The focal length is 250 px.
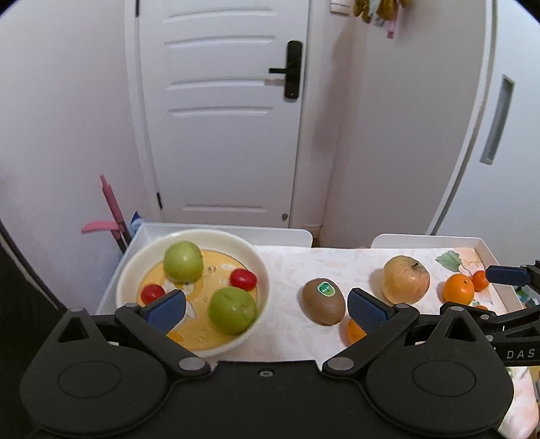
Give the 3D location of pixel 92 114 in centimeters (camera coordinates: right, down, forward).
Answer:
(-67.1, -46.1, 71.7)

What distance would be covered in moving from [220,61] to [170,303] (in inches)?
44.03

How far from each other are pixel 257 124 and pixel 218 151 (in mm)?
236

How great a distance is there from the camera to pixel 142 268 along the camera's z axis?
32.5cm

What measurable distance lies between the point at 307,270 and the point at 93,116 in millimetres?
956

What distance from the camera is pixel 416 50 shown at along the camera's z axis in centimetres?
40.9

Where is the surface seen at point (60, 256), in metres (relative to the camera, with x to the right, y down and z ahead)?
(-0.686, 0.075, 0.625)

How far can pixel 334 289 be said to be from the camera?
0.300 m

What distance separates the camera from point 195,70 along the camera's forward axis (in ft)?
3.015

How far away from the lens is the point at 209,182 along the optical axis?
1.304 metres

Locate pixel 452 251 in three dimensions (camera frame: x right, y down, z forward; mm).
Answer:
(368, 34, 399)

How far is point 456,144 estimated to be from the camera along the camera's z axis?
35.8 centimetres

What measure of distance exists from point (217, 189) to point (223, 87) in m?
0.546

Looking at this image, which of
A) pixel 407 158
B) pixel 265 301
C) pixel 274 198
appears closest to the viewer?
pixel 265 301

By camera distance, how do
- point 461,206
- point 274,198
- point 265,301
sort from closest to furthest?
point 265,301 → point 461,206 → point 274,198

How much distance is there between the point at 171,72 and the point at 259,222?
962 millimetres

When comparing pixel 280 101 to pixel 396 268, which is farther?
pixel 280 101

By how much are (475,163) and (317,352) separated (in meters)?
0.467

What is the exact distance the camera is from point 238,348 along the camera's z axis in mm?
271

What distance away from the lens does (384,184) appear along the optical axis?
69.1 centimetres

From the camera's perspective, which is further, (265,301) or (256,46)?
(256,46)

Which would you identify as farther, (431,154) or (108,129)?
(108,129)

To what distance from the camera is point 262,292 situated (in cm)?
31.1
